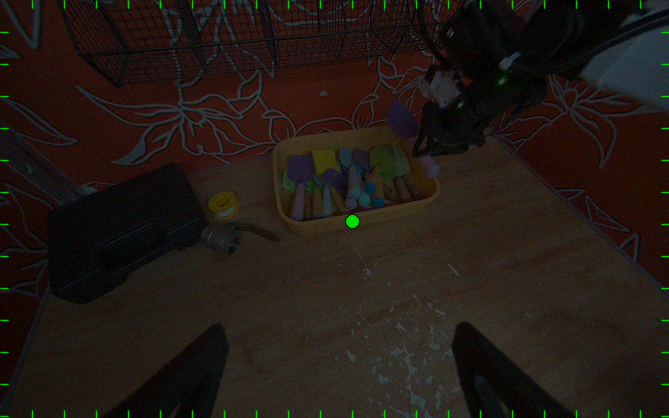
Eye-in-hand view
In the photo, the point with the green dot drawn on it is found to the right of the gripper.
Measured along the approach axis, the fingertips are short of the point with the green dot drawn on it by 35.2 cm.
